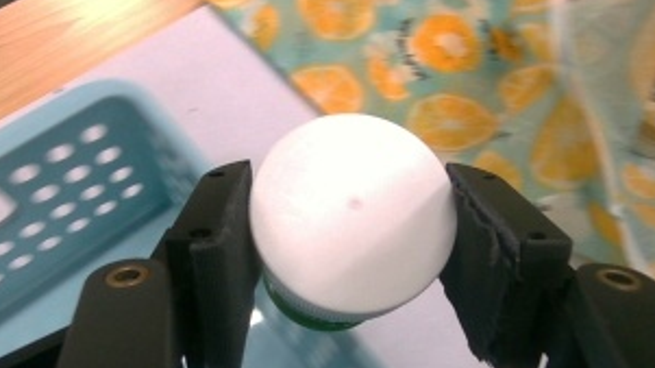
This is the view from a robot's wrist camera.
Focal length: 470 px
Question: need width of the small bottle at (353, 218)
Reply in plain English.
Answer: The breadth of the small bottle at (353, 218) is about 37 millimetres.

